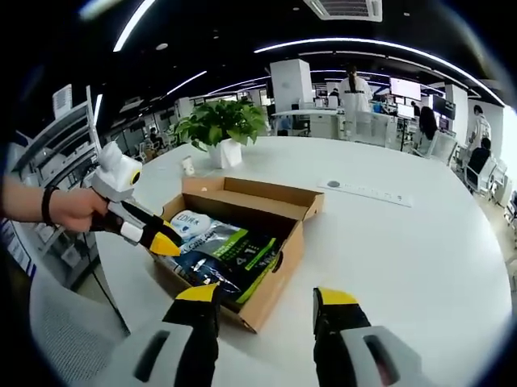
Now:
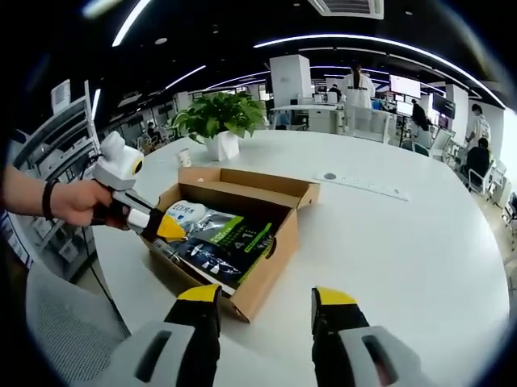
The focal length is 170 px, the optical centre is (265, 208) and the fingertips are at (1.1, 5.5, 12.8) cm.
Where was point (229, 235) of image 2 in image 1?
[232, 249]
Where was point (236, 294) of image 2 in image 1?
[243, 309]
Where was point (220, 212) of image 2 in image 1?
[225, 223]
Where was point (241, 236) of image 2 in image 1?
[243, 251]
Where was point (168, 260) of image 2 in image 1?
[173, 271]
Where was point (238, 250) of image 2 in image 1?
[239, 267]
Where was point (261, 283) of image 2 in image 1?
[267, 297]
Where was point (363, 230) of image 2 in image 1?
[367, 239]
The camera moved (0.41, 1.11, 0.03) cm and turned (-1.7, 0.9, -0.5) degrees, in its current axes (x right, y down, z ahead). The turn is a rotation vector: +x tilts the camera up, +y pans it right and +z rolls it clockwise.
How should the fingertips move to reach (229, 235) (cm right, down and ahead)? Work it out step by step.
In image 1: (232, 249)
Lens distortion: small
Corrected for the turn = (232, 249) rotated by (1.7, -0.9, 0.5) degrees = (229, 244)
Shift in y = 244 - 235 = 9 px, too small to triangulate
Depth by eye ≈ 24.6 cm
Right of the camera = (x - centre x) × depth / focal length = (229 - 265) × 24.6 / 170 = -5.2 cm
Down from the camera = (y - centre y) × depth / focal length = (235 - 208) × 24.6 / 170 = 3.9 cm
Offset = (right, down, depth) - fingertips = (-5.2, 3.9, 24.6) - (1.1, 5.5, 12.8) = (-6.3, -1.6, 11.8) cm
Would the fingertips close on that exact spot? no
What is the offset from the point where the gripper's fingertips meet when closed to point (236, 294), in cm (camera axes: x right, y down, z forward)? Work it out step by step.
In image 1: (243, 309)
Lens distortion: too large to triangulate
Depth by eye ≈ 14.4 cm
Right of the camera ≈ -2.8 cm
Down from the camera ≈ 8.1 cm
Offset = (right, down, depth) - fingertips = (-2.8, 8.1, 14.4) - (1.1, 5.5, 12.8) = (-3.9, 2.6, 1.6) cm
Would the fingertips close on that exact spot? no
